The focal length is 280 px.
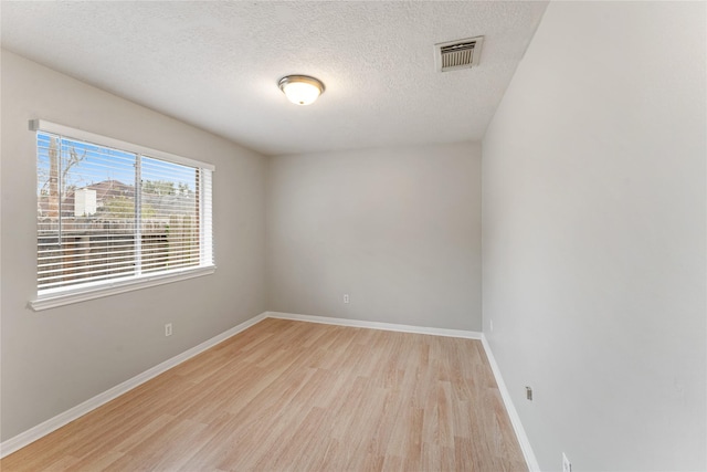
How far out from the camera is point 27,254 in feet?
6.12

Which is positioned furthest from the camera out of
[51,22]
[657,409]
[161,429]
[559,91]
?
[161,429]

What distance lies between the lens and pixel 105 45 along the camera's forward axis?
1.73 metres

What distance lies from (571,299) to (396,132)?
260cm

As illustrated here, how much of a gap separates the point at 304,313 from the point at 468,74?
11.9ft

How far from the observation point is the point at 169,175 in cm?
291

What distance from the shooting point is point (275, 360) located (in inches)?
119

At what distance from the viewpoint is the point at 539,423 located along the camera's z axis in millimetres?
1535

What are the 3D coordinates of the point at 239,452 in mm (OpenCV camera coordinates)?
(-726, 1375, 1794)

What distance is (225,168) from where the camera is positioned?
3572 millimetres

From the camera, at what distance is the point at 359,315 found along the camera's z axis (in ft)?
13.3

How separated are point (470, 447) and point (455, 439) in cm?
10

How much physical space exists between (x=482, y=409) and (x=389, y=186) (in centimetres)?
271

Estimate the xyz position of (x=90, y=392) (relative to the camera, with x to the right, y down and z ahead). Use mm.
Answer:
(-2047, 1219, 2195)

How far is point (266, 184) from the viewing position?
14.5ft

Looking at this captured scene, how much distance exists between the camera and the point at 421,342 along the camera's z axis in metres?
3.54

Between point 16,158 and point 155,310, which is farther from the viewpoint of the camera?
point 155,310

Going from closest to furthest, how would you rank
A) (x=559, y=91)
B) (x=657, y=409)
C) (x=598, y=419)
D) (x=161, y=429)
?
1. (x=657, y=409)
2. (x=598, y=419)
3. (x=559, y=91)
4. (x=161, y=429)

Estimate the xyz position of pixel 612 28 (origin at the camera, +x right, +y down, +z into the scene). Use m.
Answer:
(0.79, -0.63, 0.86)

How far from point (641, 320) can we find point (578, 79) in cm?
89

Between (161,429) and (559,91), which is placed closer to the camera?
(559,91)

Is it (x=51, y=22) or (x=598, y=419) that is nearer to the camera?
(x=598, y=419)

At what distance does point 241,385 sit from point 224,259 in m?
1.60
